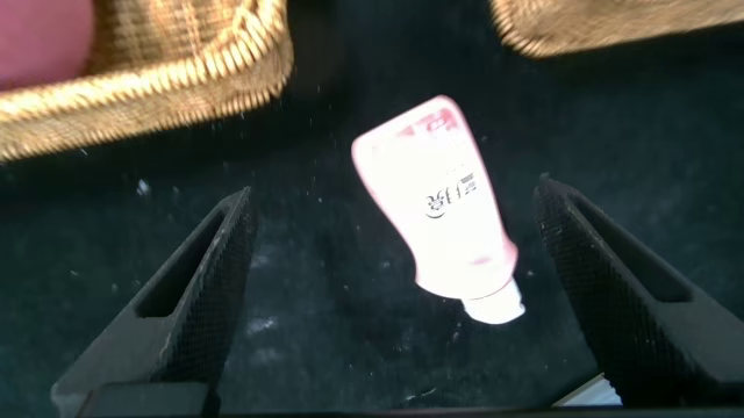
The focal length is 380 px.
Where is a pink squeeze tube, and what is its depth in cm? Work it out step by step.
Position in the image: (448, 199)
Edges: (397, 117), (486, 296)
Apparent size = sqrt((486 - 397)^2 + (296 - 117)^2) = 200 px
Actual size: about 9.5 cm
Depth = focal length * actual size / apparent size = 380 * 9.5 / 200 = 18.1 cm
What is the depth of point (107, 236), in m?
0.180
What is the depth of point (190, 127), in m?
0.182
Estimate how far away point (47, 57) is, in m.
0.133
